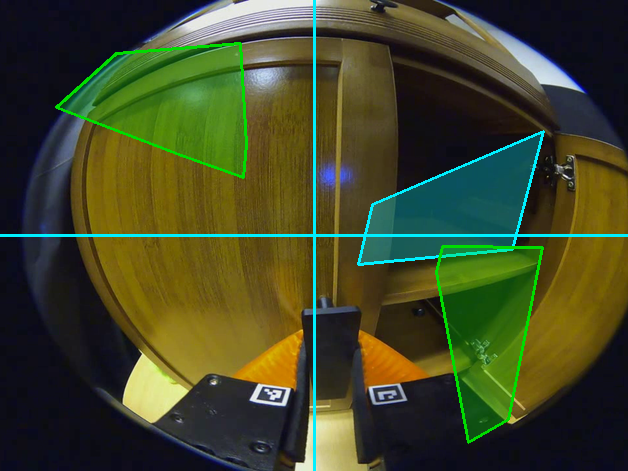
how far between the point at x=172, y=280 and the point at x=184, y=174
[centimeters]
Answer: 9.1 centimeters
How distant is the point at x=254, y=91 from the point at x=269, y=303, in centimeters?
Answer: 16.1 centimeters
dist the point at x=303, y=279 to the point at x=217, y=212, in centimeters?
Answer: 7.4 centimeters
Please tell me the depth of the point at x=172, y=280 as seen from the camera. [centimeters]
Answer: 13.4 centimeters
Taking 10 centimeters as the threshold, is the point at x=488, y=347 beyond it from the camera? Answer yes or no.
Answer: yes
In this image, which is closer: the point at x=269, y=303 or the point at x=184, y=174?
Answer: the point at x=184, y=174
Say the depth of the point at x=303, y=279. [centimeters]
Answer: 13.6 centimeters
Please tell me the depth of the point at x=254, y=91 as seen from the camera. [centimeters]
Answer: 9.4 centimeters
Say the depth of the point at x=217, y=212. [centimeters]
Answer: 11.9 centimeters
